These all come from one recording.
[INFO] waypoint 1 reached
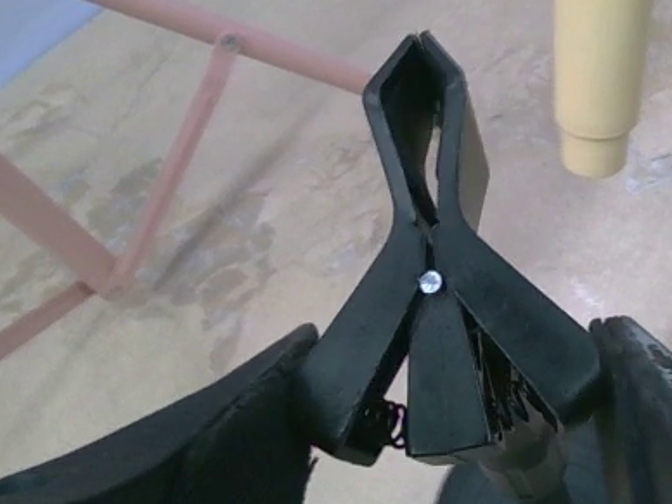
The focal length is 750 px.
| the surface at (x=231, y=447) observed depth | 9.8 cm |
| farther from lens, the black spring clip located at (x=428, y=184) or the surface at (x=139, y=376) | the surface at (x=139, y=376) |
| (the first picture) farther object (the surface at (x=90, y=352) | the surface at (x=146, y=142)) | the surface at (x=146, y=142) |
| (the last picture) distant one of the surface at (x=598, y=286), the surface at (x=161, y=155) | the surface at (x=161, y=155) |
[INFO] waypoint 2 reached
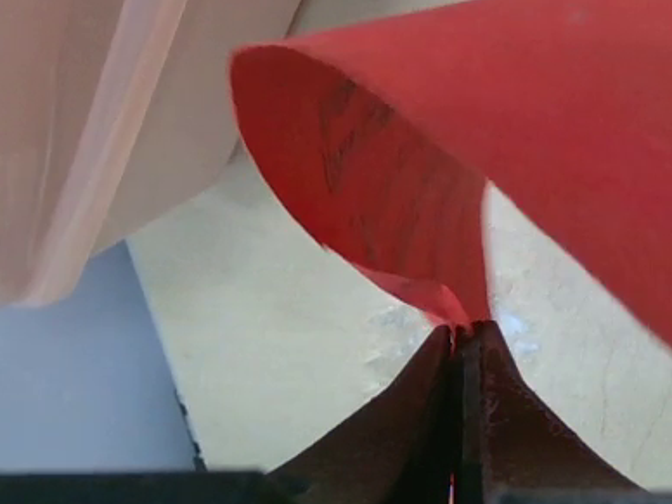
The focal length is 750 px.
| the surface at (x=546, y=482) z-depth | 7.7 cm |
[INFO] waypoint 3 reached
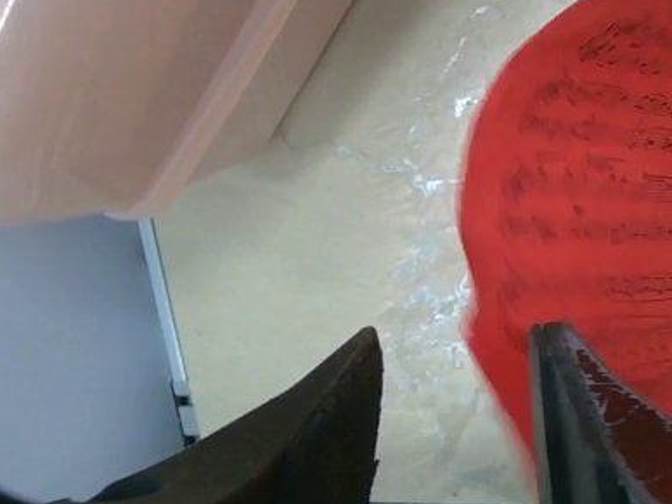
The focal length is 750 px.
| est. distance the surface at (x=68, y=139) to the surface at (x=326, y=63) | 16.7 cm |
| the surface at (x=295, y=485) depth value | 8.4 cm |
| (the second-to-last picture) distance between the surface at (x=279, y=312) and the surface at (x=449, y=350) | 28.6 cm |
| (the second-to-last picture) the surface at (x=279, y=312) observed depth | 41.6 cm |
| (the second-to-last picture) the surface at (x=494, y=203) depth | 31.1 cm |
